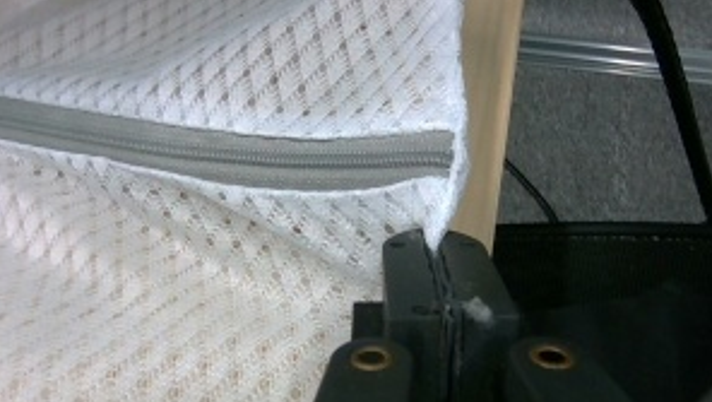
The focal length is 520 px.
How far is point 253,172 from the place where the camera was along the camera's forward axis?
5.10 inches

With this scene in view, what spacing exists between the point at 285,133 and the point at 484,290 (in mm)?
78

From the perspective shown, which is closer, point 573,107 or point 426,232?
point 426,232

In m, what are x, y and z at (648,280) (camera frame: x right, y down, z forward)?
(0.142, 0.038, 0.242)

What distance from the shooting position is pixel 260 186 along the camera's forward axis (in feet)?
0.407

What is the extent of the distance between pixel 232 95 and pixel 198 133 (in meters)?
0.016

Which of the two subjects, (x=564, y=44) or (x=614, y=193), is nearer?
(x=614, y=193)

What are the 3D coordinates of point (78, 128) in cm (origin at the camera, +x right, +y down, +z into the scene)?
(-8.0, -2.1, 15.6)

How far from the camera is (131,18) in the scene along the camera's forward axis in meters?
0.184

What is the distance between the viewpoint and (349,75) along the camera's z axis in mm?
147

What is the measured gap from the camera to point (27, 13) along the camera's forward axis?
19.6 cm

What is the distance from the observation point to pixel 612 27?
1021mm

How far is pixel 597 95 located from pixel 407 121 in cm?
94.4

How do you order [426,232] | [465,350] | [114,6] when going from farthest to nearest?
[114,6]
[426,232]
[465,350]

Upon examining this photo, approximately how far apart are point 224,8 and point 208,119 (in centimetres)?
5.3

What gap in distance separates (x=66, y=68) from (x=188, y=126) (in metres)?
0.059

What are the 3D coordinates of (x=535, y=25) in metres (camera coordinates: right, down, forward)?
(0.357, -0.348, 1.038)

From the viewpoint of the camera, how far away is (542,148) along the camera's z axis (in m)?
0.896

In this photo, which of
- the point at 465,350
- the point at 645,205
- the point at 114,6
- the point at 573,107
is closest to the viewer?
the point at 465,350

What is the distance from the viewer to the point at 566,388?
0.061 m

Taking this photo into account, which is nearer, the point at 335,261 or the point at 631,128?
the point at 335,261

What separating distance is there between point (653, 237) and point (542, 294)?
6.7 cm

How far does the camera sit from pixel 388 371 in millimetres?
66
